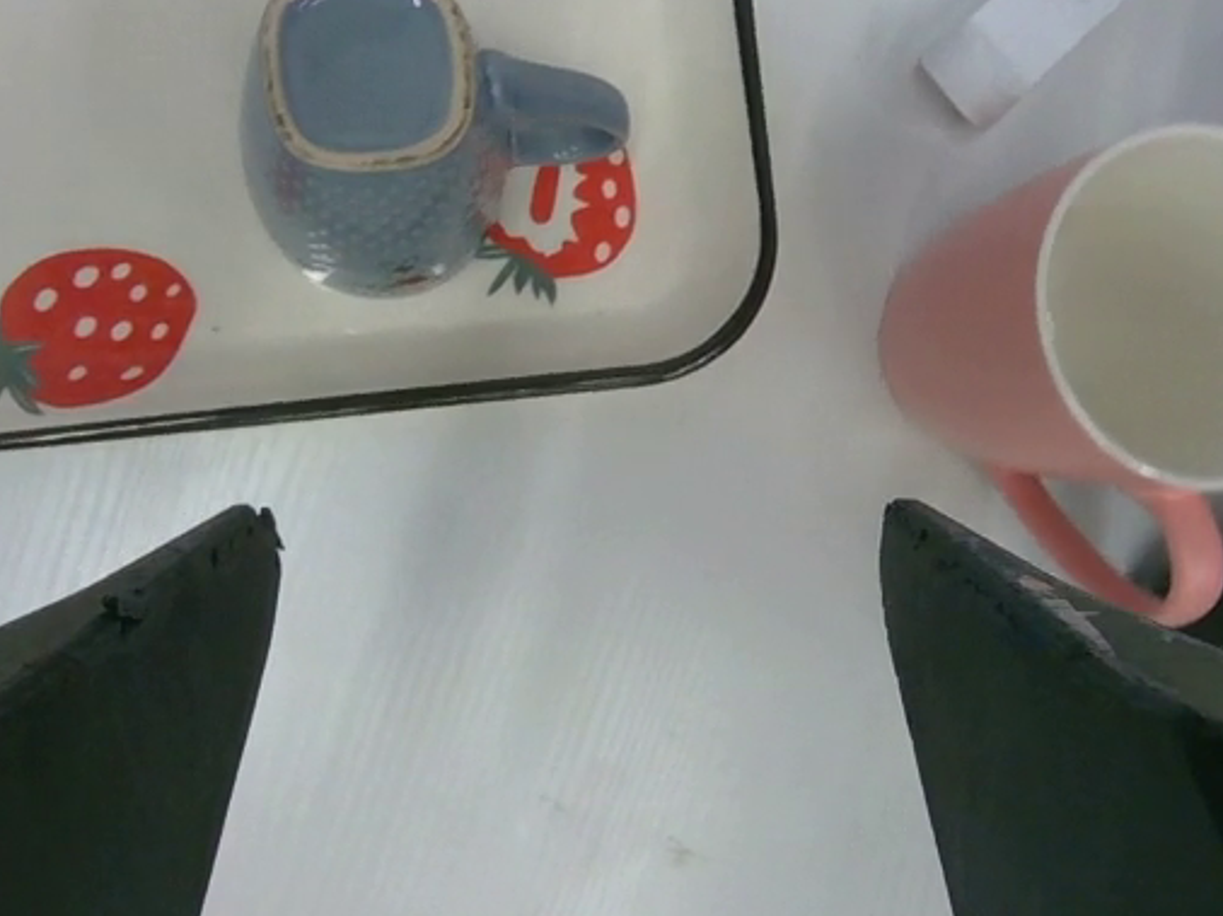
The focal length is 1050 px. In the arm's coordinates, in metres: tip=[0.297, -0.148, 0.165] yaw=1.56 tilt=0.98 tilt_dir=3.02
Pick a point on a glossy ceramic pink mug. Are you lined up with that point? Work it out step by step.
Glossy ceramic pink mug: at (1125, 320)
Spot straight below the gripper: (490, 515)
Error right in the image: about 0.171 m
Error up in the image: about 0.053 m
Image right, in the arm's axes = (cos(yaw), sin(yaw)) = (cos(1.56), sin(1.56)) = (0.011, 1.000)
Image up, in the arm's axes = (-sin(yaw), cos(yaw)) = (-1.000, 0.011)
Move = error right * image right + error up * image up = 0.171 * (0.011, 1.000) + 0.053 * (-1.000, 0.011) = (-0.051, 0.172) m
Goal = tip + move = (0.297, -0.148) + (-0.051, 0.172) = (0.246, 0.024) m
Length of the move = sqrt((-0.051)^2 + 0.172^2) = 0.179 m
Lined up (within 0.02 m)? 0.179 >= 0.02, so no
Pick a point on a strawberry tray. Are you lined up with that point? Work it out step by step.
Strawberry tray: at (35, 288)
Spot straight below the gripper: (490, 515)
Error right in the image: about -0.124 m
Error up in the image: about 0.062 m
Image right, in the arm's axes = (cos(yaw), sin(yaw)) = (cos(1.56), sin(1.56)) = (0.011, 1.000)
Image up, in the arm's axes = (-sin(yaw), cos(yaw)) = (-1.000, 0.011)
Move = error right * image right + error up * image up = -0.124 * (0.011, 1.000) + 0.062 * (-1.000, 0.011) = (-0.063, -0.123) m
Goal = tip + move = (0.297, -0.148) + (-0.063, -0.123) = (0.234, -0.271) m
Length of the move = sqrt((-0.063)^2 + (-0.123)^2) = 0.138 m
Lined up (within 0.02 m)? 0.138 >= 0.02, so no
